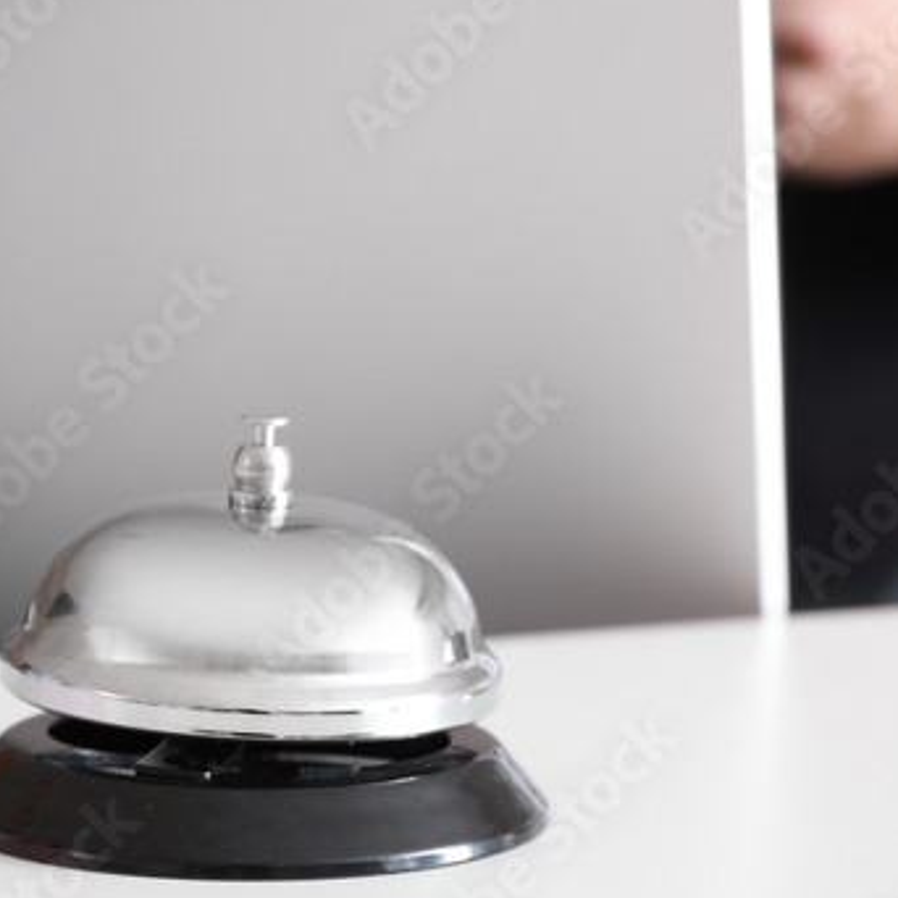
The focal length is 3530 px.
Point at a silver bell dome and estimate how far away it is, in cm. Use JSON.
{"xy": [256, 618], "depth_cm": 48.7}
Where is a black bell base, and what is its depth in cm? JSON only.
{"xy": [242, 802], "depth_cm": 49.1}
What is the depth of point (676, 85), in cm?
61.6
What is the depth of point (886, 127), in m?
0.902
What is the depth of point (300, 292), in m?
0.627
